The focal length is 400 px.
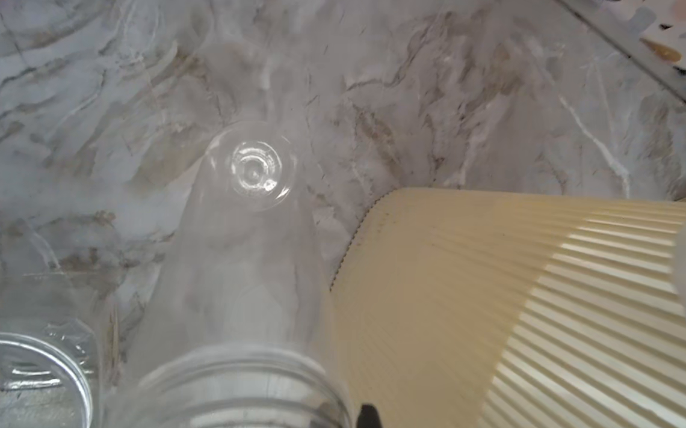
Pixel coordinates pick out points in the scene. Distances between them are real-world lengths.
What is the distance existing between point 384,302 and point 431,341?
2.41 inches

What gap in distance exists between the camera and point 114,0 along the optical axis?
0.881 feet

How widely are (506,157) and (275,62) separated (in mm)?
250

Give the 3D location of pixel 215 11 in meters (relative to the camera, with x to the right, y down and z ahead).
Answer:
(-0.092, -0.138, 0.292)

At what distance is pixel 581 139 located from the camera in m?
0.45

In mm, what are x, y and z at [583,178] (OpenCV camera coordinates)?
(278, -39, 460)

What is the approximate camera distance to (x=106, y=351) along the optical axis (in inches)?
11.85

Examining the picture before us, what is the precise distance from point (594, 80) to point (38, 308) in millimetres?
552

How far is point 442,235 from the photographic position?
0.25 metres

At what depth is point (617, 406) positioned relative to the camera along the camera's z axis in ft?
0.40

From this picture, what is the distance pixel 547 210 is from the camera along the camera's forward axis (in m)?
0.20

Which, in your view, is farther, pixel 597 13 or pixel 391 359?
pixel 597 13

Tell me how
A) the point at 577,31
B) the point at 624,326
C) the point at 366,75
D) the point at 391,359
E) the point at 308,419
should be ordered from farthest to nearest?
the point at 577,31, the point at 366,75, the point at 391,359, the point at 624,326, the point at 308,419

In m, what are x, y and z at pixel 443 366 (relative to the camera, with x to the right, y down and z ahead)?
(0.048, 0.067, 0.193)

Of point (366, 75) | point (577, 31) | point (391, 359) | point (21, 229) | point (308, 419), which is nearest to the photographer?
point (308, 419)

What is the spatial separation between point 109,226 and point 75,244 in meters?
0.02

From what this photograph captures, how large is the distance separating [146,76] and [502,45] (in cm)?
32.1

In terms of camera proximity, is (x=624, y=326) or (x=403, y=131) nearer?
(x=624, y=326)

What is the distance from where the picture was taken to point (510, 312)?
0.17m

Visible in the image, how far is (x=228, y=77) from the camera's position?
0.30 meters

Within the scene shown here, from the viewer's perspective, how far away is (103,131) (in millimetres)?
278

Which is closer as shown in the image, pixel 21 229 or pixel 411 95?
pixel 21 229

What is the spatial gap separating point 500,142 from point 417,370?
0.896 feet
